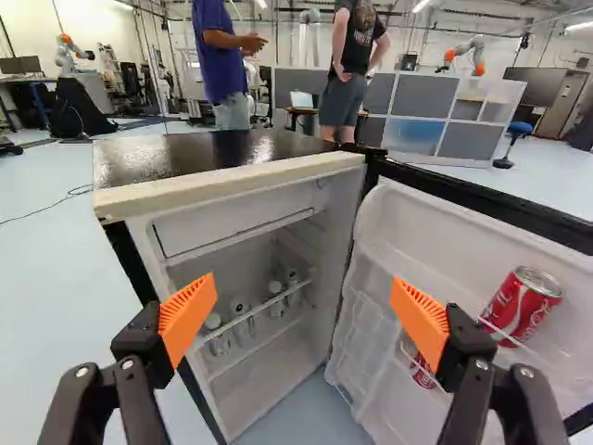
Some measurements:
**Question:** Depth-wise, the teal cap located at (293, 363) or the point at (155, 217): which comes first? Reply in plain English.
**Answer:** I don't see the teal cap anywhere in the frame.

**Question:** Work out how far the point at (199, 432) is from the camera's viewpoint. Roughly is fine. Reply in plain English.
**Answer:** The picture puts the point at (199, 432) at a depth of 630mm.

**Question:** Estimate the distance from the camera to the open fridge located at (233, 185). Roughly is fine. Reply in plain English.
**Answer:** The camera depth at the open fridge located at (233, 185) is 305mm.

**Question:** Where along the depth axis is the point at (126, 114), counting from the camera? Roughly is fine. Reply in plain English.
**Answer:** Looking through the camera, the point at (126, 114) is about 5914mm away.

